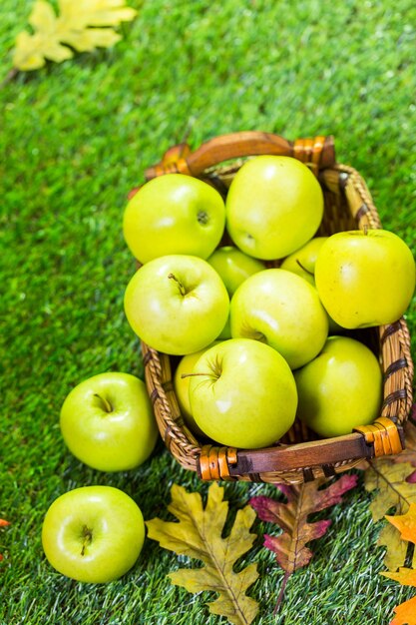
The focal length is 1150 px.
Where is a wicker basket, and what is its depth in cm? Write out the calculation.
Pixel: (381, 338)
Edges: (273, 135), (294, 482)
Size in the image = sqrt((294 - 273)^2 + (482 - 135)^2) = 348 px
Physical size ≈ 25.2 cm
Distance = focal length * physical size / size in the image = 1150 * 25.2 / 348 = 83.3 cm
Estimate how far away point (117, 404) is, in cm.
87.6
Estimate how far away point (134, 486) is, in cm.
89.4
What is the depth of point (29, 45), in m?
1.114
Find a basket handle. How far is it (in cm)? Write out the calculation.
Pixel: (302, 452)
Edges: (197, 470), (402, 438)
Size in the image = sqrt((402 - 197)^2 + (470 - 438)^2) = 207 px
Physical size ≈ 14.0 cm
Distance = focal length * physical size / size in the image = 1150 * 14.0 / 207 = 77.8 cm
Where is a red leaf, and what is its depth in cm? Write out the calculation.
Pixel: (298, 519)
Edges: (275, 610), (325, 478)
Size in the image = sqrt((325 - 275)^2 + (610 - 478)^2) = 141 px
Physical size ≈ 10.4 cm
Distance = focal length * physical size / size in the image = 1150 * 10.4 / 141 = 84.8 cm
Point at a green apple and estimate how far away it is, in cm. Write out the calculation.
Pixel: (242, 393)
Edges: (209, 348), (276, 440)
Size in the image = sqrt((276 - 209)^2 + (440 - 348)^2) = 114 px
Physical size ≈ 7.8 cm
Distance = focal length * physical size / size in the image = 1150 * 7.8 / 114 = 78.7 cm
